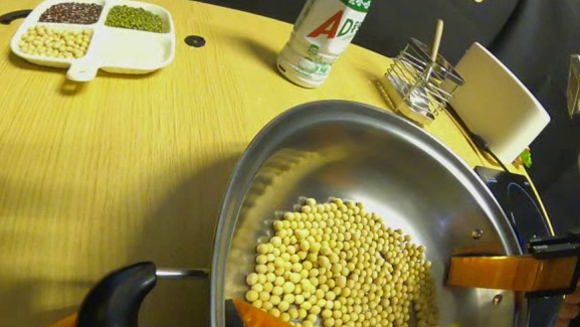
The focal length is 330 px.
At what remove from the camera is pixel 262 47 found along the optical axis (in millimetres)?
405

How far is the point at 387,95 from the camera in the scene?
0.476 meters

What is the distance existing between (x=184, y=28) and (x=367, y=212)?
31.5cm

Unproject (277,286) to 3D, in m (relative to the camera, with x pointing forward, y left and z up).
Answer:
(0.182, 0.003, -0.083)

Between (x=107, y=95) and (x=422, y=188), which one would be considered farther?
(x=422, y=188)

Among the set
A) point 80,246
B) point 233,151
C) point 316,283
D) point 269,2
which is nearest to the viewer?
point 80,246

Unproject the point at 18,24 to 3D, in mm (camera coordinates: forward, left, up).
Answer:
(223, 273, 180)

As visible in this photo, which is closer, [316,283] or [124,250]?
[124,250]

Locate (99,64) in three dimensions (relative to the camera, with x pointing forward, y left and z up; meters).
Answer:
(0.215, 0.148, 0.094)

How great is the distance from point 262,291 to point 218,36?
341 mm

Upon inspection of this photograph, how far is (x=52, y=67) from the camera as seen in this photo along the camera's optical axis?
20.9 cm

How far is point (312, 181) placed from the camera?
0.236 meters

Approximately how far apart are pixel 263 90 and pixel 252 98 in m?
0.027

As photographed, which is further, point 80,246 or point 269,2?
point 269,2

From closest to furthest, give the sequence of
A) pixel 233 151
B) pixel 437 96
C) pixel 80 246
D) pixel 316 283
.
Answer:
1. pixel 80 246
2. pixel 316 283
3. pixel 233 151
4. pixel 437 96

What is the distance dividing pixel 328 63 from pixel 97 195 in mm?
292

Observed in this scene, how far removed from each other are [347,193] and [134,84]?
0.207 metres

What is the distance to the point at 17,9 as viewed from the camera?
24.0 centimetres

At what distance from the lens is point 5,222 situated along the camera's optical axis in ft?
0.396

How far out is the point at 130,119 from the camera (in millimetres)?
217

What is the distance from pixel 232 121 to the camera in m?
0.271

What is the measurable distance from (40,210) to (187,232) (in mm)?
90

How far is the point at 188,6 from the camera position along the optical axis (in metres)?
0.411
